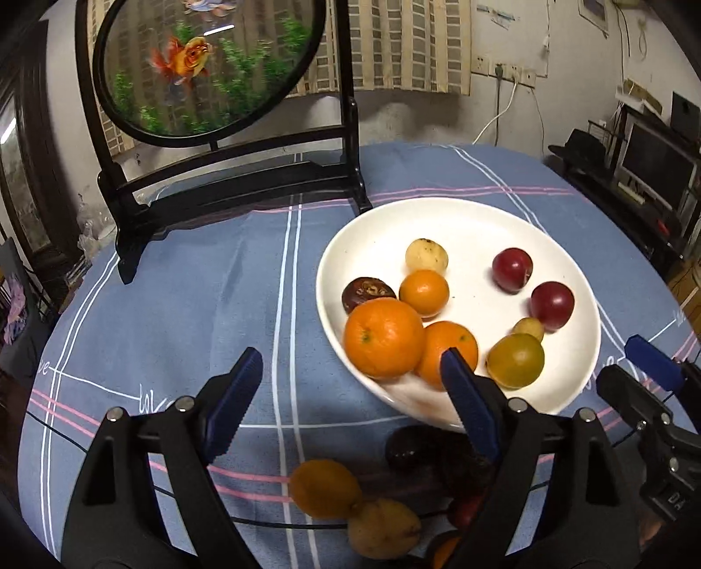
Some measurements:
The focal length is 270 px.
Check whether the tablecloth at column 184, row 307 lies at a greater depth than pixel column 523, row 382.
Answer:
Yes.
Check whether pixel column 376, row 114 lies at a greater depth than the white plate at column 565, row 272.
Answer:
Yes.
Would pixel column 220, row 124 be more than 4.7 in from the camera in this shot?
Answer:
Yes.
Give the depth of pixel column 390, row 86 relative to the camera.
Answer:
~0.717 m.
